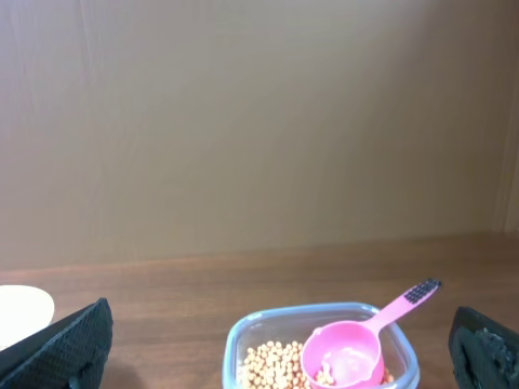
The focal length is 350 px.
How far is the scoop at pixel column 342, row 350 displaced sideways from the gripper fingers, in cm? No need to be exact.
For the scoop at pixel column 342, row 350: 6 centimetres to the right.
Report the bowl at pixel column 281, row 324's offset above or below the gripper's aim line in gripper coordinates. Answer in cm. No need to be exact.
For the arm to point straight at the bowl at pixel column 281, row 324, its up/down shift in the gripper's own frame is 19 centimetres down.
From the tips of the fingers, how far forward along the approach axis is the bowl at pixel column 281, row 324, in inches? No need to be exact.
8 inches or so.
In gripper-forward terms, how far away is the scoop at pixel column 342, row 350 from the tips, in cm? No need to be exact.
Something like 17 centimetres.
